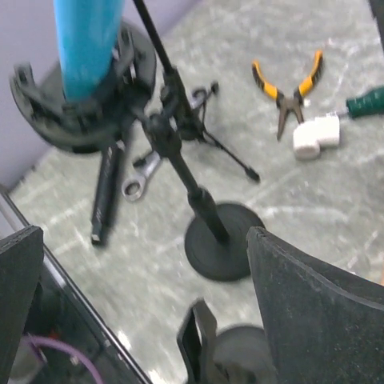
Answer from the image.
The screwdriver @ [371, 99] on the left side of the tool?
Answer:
Nope
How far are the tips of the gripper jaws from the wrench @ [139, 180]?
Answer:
approx 40.4 cm
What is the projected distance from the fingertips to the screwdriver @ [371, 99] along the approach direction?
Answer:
Approx. 30.5 cm.
